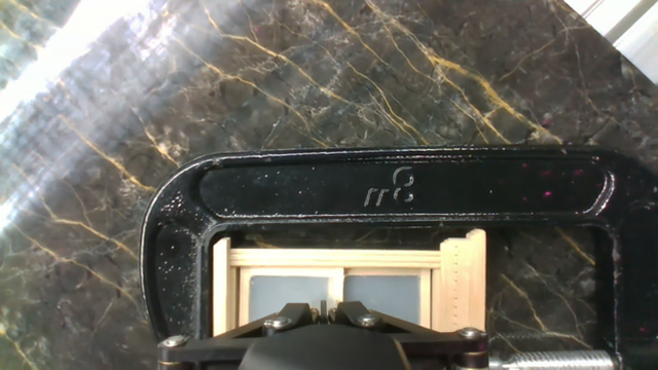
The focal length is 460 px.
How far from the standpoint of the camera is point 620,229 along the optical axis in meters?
0.250

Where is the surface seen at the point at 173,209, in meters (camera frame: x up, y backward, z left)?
(-0.016, -0.258, 0.088)

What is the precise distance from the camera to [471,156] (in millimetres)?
257

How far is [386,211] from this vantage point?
0.257 m

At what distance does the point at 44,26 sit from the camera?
272mm

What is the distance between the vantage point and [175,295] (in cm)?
26.0

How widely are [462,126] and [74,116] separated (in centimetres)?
22.6

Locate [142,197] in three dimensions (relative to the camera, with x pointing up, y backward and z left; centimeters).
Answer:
(-1.0, -27.4, 11.1)

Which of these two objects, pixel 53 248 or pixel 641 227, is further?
pixel 53 248

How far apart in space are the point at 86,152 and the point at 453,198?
0.700ft

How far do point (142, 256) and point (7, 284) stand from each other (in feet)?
0.300

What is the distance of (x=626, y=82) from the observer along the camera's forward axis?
26.5 centimetres

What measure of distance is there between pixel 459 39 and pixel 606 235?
0.444 ft

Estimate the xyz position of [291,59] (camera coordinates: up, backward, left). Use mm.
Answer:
(71, -269, 24)

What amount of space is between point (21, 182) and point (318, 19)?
0.655 ft

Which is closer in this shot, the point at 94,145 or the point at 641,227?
the point at 641,227

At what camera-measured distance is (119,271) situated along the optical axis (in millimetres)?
276

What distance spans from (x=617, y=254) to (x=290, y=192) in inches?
7.06

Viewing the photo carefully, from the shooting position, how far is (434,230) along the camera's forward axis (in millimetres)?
265

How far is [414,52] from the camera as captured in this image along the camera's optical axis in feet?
0.876
